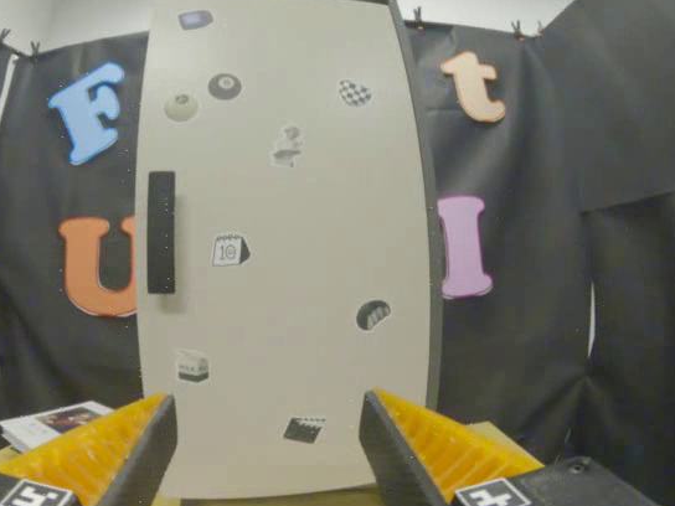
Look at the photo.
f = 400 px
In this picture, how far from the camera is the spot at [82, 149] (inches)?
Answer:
33.9 in
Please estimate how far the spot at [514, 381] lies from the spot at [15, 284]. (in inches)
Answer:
52.0 in
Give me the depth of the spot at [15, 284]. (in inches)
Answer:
29.9 in
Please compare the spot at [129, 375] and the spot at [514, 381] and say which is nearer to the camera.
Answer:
the spot at [129, 375]
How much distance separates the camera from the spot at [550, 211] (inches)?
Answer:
38.1 in
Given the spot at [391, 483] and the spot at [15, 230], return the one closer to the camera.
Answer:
the spot at [391, 483]
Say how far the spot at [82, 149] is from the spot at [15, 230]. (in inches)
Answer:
12.2 in
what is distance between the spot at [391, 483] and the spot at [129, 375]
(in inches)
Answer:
33.5 in
